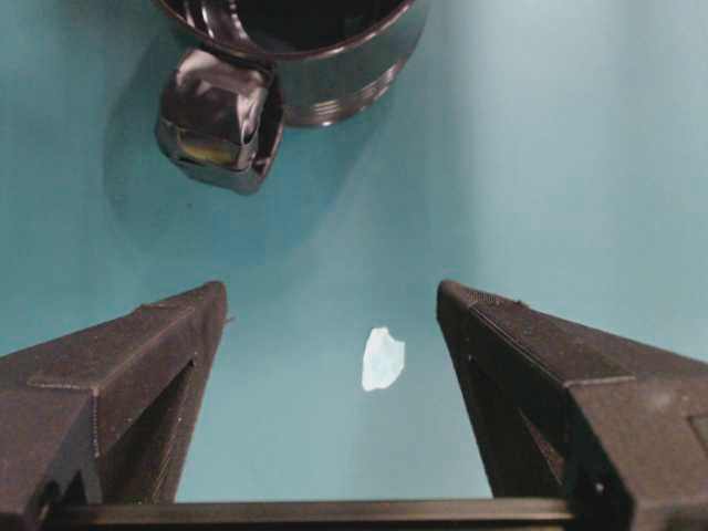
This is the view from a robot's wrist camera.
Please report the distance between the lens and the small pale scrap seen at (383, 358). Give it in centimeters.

20.3 centimeters

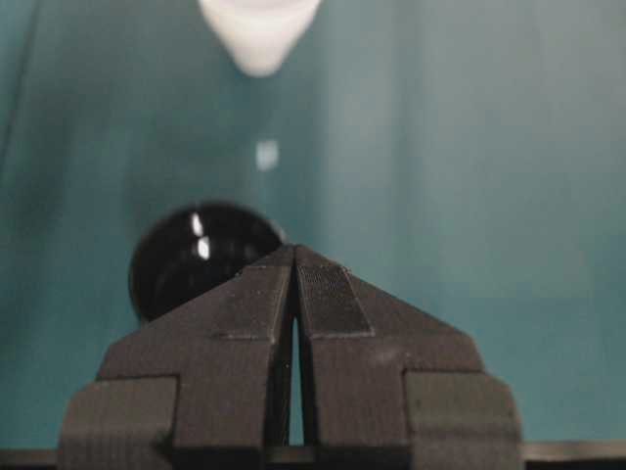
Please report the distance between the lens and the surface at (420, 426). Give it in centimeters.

8.9 centimeters

